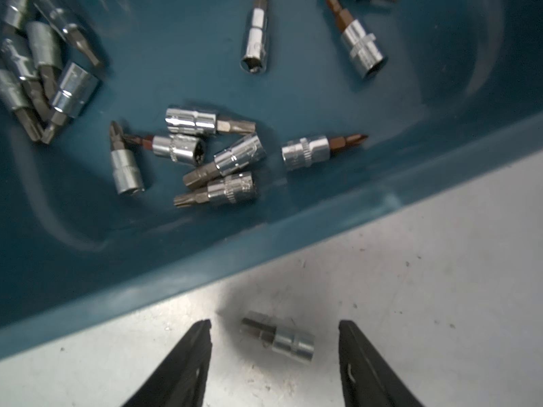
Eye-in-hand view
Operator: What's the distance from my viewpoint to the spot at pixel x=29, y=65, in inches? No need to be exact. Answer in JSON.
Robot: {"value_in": 4}
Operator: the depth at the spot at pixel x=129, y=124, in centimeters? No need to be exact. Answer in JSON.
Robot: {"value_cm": 11}
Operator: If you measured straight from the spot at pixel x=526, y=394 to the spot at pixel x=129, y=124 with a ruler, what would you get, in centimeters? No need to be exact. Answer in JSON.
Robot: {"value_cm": 21}
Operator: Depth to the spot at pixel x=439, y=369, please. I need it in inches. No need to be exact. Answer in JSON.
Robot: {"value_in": 4}
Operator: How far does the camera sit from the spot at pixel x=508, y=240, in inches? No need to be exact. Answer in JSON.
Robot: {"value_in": 4}
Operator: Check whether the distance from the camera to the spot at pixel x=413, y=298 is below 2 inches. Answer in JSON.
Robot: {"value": false}
